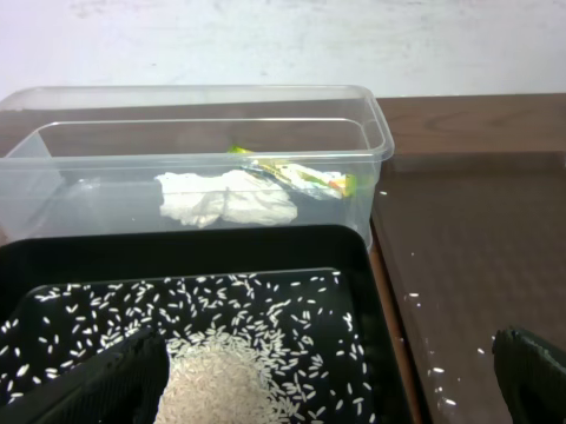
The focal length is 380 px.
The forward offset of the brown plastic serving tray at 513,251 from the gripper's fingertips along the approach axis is 224 mm.
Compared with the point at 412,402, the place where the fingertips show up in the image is higher.
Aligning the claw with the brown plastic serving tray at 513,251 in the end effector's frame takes 166 mm to the right and 111 mm down.
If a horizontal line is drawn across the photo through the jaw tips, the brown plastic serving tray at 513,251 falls above it.
